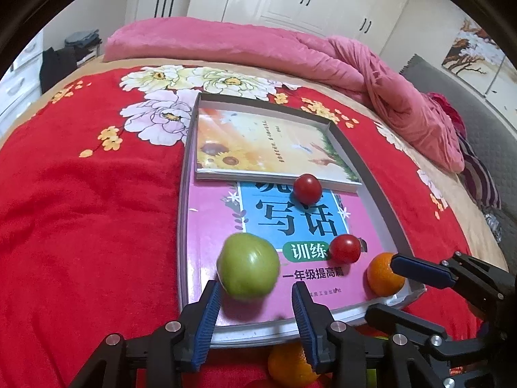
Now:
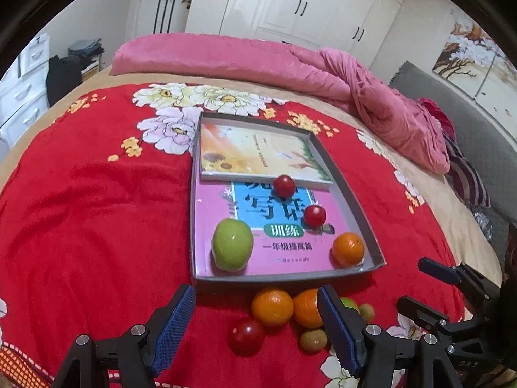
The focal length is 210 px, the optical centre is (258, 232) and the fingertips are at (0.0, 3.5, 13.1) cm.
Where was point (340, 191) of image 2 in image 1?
[370, 195]
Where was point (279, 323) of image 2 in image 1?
[305, 384]
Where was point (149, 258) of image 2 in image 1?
[123, 297]
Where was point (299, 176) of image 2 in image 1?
[324, 176]
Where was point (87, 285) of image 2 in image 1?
[52, 329]
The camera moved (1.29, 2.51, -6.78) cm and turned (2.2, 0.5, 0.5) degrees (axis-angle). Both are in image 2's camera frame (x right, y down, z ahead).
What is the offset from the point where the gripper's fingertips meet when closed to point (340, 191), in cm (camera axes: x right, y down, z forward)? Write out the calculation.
Same point in image 1: (370, 195)
Lens distortion: too large to triangulate
Depth ≈ 31.4 cm
Right of the camera ≈ 13.2 cm
Down from the camera ≈ -6.6 cm
Offset = (right, down, depth) - fingertips = (13.2, -6.6, 31.4) - (0.0, 3.5, 13.1) = (13.2, -10.1, 18.3) cm
Is that point where the fingertips would close? no
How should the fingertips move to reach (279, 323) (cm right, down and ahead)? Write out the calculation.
Same point in image 1: (305, 384)
Lens distortion: too large to triangulate
Depth ≈ 17.5 cm
Right of the camera ≈ 1.9 cm
Down from the camera ≈ 8.1 cm
Offset = (right, down, depth) - fingertips = (1.9, 8.1, 17.5) - (0.0, 3.5, 13.1) = (1.9, 4.6, 4.4) cm
Is that point where the fingertips would close? no
